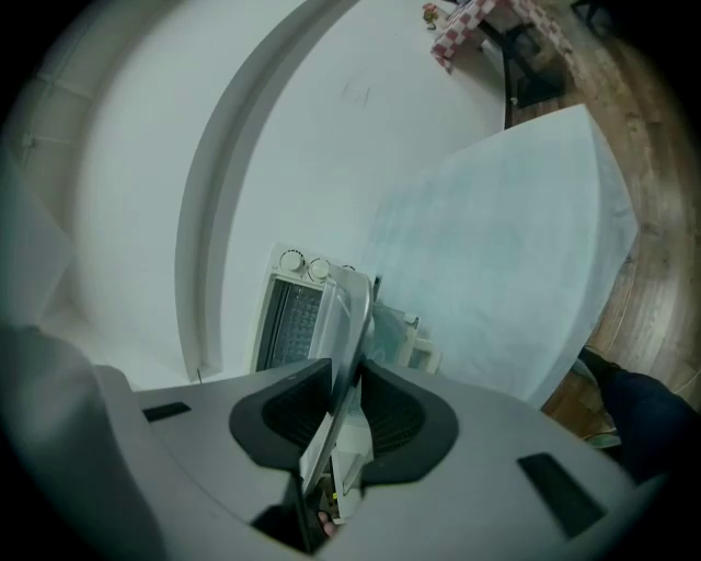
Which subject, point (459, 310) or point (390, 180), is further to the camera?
point (390, 180)

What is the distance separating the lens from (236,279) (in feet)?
2.153

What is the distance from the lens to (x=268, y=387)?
0.061 m

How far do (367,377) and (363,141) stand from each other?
0.787 meters

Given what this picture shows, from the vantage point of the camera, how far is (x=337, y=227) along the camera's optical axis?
2.155 feet

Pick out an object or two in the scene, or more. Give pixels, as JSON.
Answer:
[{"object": "rack", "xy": [290, 318]}, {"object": "bench", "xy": [515, 252]}]

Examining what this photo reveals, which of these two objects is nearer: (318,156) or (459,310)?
(459,310)

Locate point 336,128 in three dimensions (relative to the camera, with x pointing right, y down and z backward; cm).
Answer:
(-4.1, -60.6, -54.6)

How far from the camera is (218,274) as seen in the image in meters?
0.636

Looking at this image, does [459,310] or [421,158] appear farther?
[421,158]

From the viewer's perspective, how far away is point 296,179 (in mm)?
583

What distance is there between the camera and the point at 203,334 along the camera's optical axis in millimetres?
699

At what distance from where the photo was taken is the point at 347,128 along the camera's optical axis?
551mm

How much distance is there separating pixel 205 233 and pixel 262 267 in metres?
0.305

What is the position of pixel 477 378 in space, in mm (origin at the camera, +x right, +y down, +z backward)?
(129, 101, -125)

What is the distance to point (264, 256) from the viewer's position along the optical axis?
649 millimetres

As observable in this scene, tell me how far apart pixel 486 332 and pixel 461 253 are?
0.108 m

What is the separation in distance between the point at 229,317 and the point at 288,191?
2.096 feet
